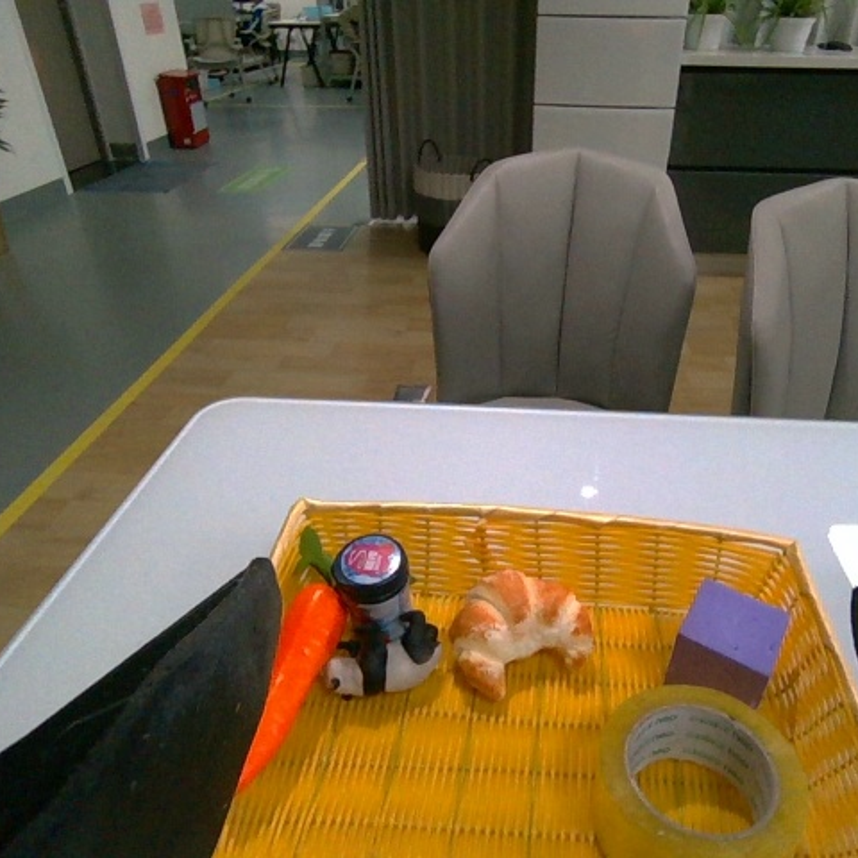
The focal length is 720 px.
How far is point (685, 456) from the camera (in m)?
0.755
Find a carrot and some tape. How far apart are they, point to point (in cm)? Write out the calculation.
Carrot: at (310, 633), depth ≈ 44.8 cm
Tape: at (671, 723), depth ≈ 41.6 cm
Offset across the image ≈ 22.4 cm
Depth offset = 44.8 - 41.6 = 3.2 cm
Total distance = √(offset across the image² + depth offset²) = √(22.4² + 3.2²) = 22.6 cm
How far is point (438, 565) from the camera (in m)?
0.542
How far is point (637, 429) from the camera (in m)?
0.804
